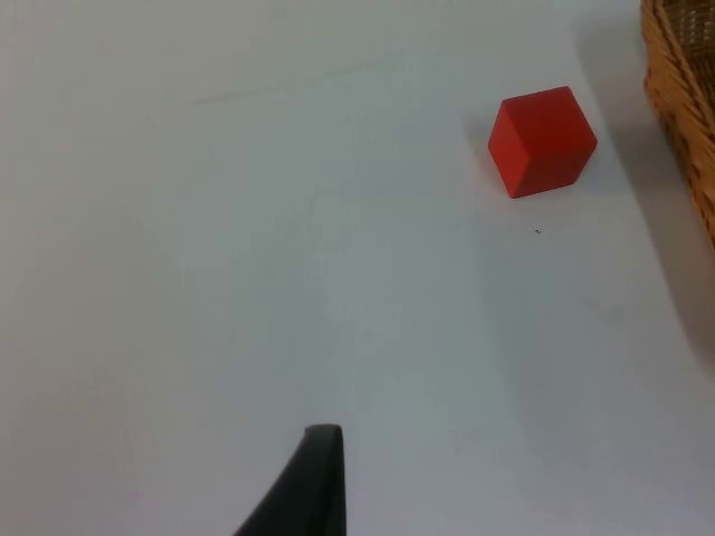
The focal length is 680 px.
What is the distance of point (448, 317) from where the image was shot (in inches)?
16.99

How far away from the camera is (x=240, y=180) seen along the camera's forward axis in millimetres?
472

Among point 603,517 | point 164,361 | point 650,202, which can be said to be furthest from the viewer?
point 650,202

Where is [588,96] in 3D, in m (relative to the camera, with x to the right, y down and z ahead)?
(0.169, -0.137, 0.515)

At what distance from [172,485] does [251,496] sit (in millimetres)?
44

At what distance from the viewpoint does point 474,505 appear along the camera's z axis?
0.38 meters

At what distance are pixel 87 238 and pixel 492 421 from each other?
280 millimetres

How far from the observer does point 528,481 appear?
389mm

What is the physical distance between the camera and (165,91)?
0.50m

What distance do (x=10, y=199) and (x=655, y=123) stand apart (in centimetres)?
45.3

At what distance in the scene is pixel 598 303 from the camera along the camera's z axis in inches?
17.32

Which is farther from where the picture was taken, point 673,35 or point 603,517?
point 673,35

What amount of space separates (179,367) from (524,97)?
0.28 m

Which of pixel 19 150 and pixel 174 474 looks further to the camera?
pixel 19 150

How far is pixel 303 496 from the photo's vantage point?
3.54 inches

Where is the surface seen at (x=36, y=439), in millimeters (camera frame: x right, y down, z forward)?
(-183, 90, 390)

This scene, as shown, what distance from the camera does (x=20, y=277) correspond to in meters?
0.43

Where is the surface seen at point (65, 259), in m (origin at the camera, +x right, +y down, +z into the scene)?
(-0.189, -0.013, 0.440)

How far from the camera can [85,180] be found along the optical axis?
1.531 ft

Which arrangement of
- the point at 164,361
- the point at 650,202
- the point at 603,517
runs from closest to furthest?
1. the point at 603,517
2. the point at 164,361
3. the point at 650,202

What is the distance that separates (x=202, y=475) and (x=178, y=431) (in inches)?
1.15

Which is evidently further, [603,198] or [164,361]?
[603,198]

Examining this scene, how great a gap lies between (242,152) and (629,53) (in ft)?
1.01
